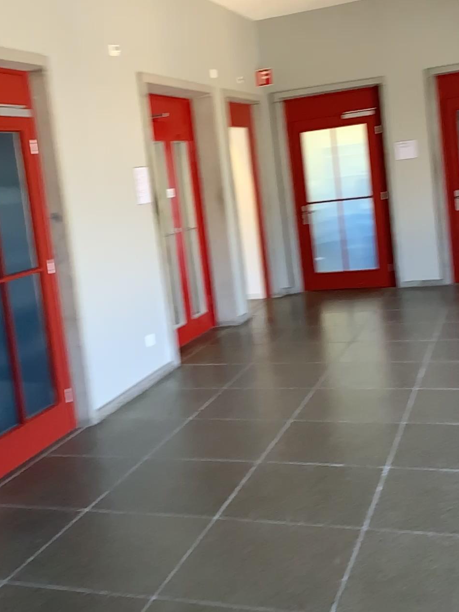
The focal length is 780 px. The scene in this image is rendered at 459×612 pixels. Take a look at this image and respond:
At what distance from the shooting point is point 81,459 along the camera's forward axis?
14.9ft

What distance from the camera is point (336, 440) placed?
442 cm

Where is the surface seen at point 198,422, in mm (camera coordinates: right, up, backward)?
(-199, -733, -4980)

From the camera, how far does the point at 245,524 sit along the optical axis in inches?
139

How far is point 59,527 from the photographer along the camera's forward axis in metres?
3.68

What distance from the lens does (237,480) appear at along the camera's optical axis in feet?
13.2

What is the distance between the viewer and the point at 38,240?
485 cm

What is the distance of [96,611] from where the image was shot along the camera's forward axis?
2960 mm

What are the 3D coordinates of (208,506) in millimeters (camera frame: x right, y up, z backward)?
(-98, -944, -3760)

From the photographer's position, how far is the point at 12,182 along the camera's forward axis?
4.64 metres

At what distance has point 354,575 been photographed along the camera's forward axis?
302 cm
